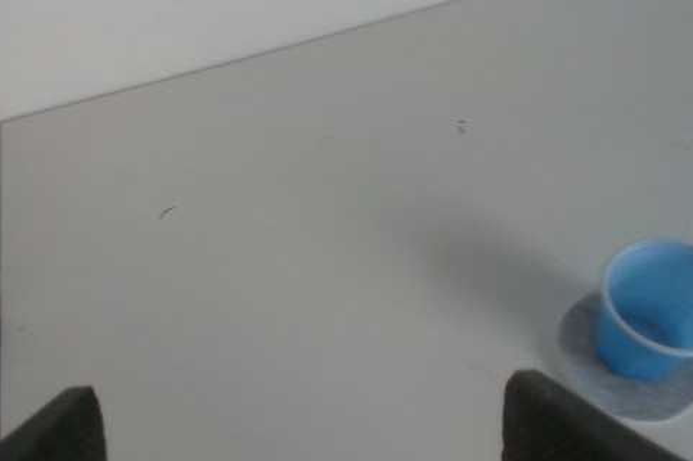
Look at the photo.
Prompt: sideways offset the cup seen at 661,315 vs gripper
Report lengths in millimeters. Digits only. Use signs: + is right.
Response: +226

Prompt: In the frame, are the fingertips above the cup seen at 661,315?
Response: no

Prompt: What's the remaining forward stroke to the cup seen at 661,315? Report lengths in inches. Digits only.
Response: 10.2

